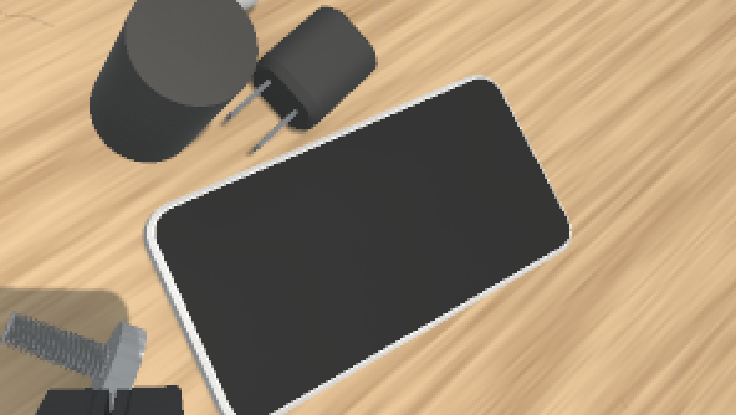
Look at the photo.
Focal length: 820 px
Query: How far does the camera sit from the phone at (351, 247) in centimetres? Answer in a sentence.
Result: The distance between the camera and the phone at (351, 247) comes out to 26.1 cm.
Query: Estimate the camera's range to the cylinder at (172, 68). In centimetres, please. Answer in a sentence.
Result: Along the camera's viewing axis, the cylinder at (172, 68) is 19.6 cm out.
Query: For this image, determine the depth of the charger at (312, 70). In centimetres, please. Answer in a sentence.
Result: Judging by eye, the charger at (312, 70) is 25.3 cm from the camera.
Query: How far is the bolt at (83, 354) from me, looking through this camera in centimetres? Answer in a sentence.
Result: The estimated depth of the bolt at (83, 354) from the camera is 20.8 cm.
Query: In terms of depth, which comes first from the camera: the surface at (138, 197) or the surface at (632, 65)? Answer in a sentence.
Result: Depth-wise, of the surface at (138, 197) and the surface at (632, 65), the nearer is the surface at (138, 197).
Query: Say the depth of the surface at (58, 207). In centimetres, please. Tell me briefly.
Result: The surface at (58, 207) sits 22.8 cm from the camera.
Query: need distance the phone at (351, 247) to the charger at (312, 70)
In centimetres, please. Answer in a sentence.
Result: The Euclidean distance from the phone at (351, 247) to the charger at (312, 70) measures 5.7 cm.
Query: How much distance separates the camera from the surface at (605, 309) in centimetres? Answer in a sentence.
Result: In this image, the depth of the surface at (605, 309) is roughly 31.4 cm.
